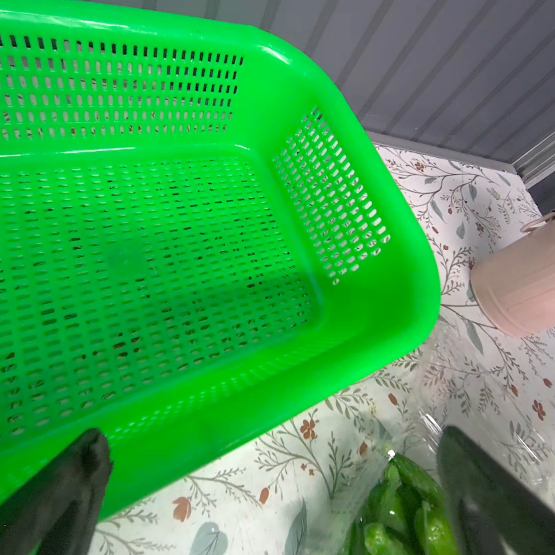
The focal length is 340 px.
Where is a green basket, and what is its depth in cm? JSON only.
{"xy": [409, 263], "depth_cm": 23.9}
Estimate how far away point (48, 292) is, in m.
0.224
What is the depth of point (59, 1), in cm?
21.6
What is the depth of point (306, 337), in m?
0.277
